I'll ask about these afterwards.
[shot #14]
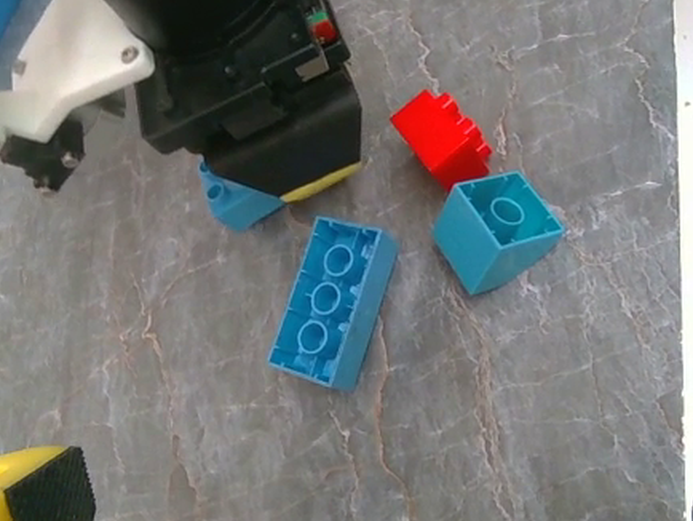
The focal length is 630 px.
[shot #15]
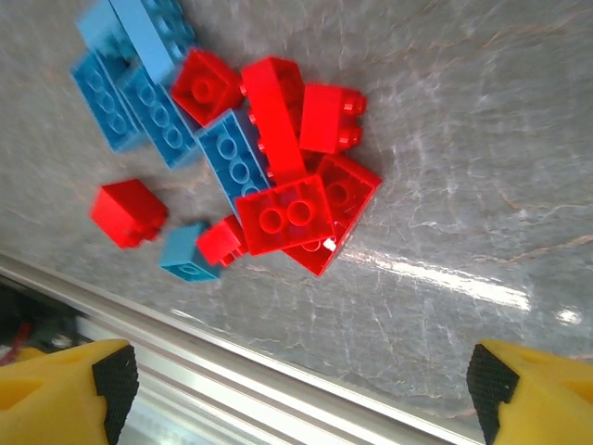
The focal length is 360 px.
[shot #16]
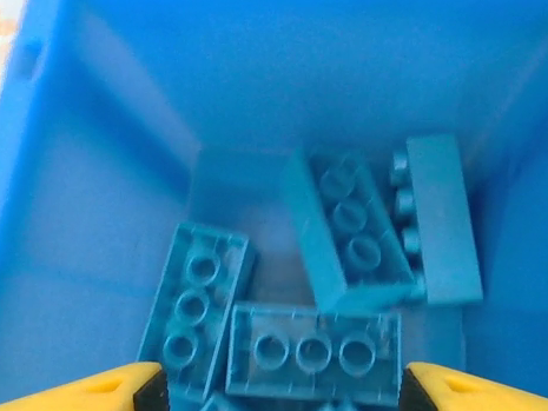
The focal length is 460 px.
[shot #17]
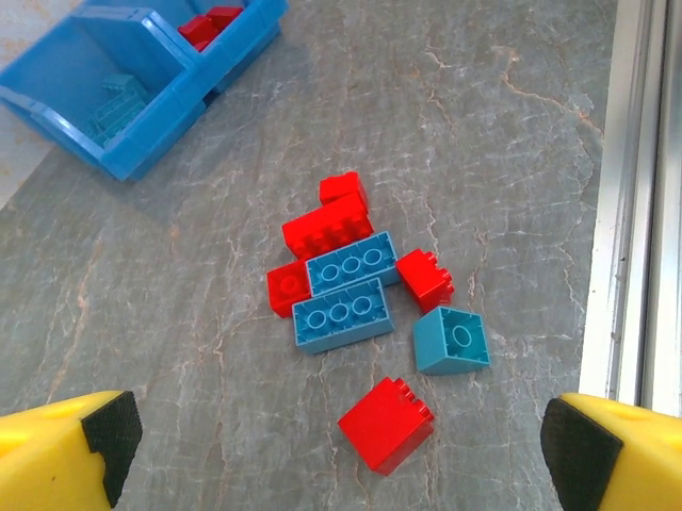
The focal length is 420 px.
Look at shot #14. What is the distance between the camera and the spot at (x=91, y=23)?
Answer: The spot at (x=91, y=23) has a depth from the camera of 8.4 in.
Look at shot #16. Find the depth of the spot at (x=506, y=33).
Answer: Seen from the camera, the spot at (x=506, y=33) lies at a depth of 4.8 in.
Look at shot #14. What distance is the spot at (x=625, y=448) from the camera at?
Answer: The distance from the camera to the spot at (x=625, y=448) is 8.1 in.
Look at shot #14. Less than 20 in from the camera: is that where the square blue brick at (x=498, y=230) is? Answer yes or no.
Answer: yes
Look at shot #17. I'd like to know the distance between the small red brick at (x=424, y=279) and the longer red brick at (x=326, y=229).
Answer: The estimated distance from the longer red brick at (x=326, y=229) to the small red brick at (x=424, y=279) is 3.5 in.
